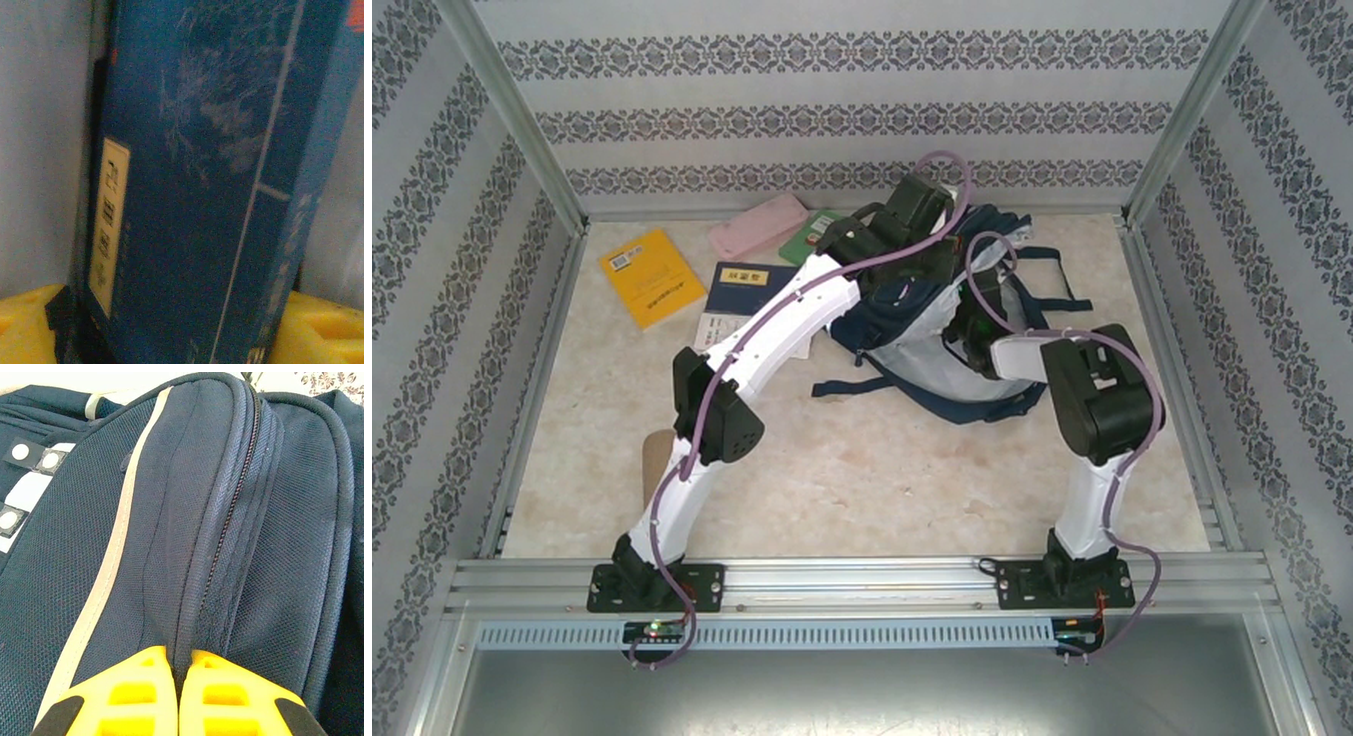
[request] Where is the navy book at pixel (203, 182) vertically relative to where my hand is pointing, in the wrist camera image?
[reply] up 44 millimetres
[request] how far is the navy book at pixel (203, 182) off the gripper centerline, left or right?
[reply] right 10 millimetres
